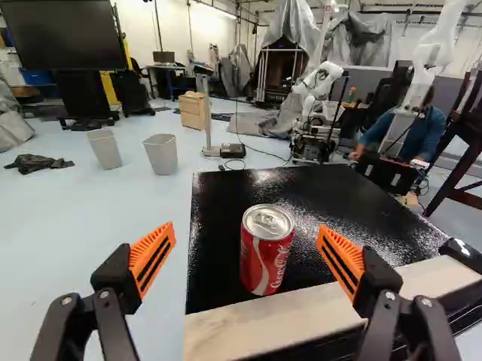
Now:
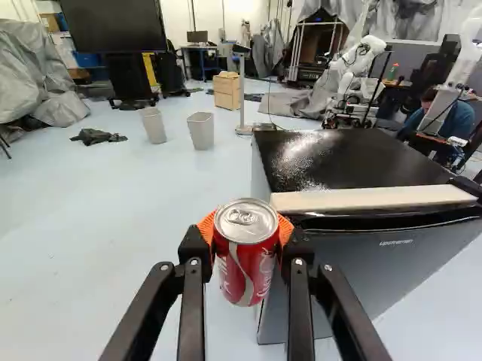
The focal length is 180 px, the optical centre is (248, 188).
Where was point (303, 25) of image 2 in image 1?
[267, 50]
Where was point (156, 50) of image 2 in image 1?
[116, 69]
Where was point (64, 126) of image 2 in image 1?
[2, 151]
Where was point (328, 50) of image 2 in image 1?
[291, 74]
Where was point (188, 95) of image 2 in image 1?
[153, 114]
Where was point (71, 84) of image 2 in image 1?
[14, 103]
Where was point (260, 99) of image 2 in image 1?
[229, 119]
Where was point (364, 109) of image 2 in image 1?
[328, 130]
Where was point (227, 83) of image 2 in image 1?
[194, 103]
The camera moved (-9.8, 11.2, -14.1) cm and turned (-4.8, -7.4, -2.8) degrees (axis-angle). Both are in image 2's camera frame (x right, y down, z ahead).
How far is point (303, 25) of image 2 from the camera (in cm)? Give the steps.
Same point in image 1: (267, 50)
Lens distortion: small
With the camera's turn undone = (267, 50) rotated by (4.8, 7.4, 2.8) degrees = (301, 22)
Disparity in y = 22 - 25 = -3 px, too small to triangulate
Estimated depth ≈ 402.2 cm
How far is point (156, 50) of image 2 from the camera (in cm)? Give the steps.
Same point in image 1: (116, 69)
Lens distortion: small
With the camera's turn undone = (116, 69) rotated by (4.8, 7.4, 2.8) degrees = (148, 51)
Disparity in x = 148 - 156 = -8 px, too small to triangulate
Estimated depth ≈ 296.0 cm
